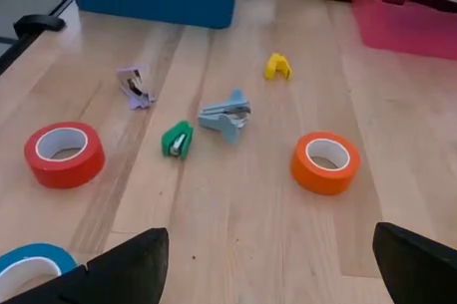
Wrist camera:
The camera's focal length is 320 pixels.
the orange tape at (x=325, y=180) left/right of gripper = right
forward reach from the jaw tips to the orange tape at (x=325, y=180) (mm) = 176
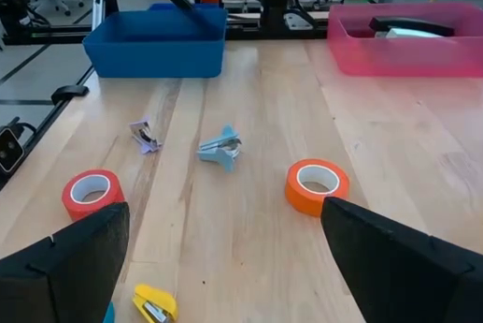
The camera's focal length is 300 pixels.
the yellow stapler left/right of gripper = left
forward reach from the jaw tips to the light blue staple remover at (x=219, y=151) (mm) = 240
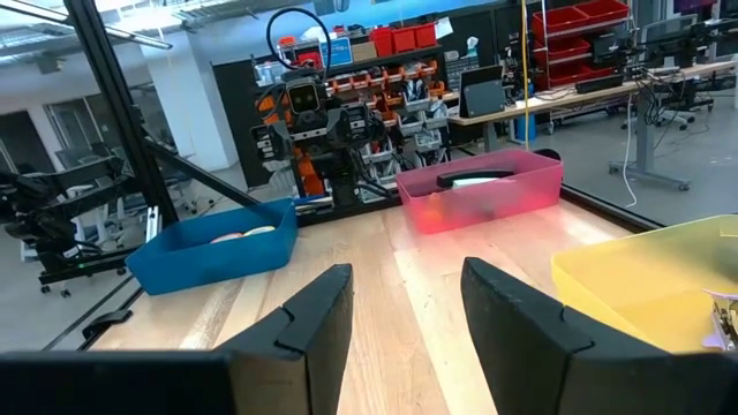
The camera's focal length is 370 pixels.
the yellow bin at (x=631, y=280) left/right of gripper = right
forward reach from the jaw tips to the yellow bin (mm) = 209
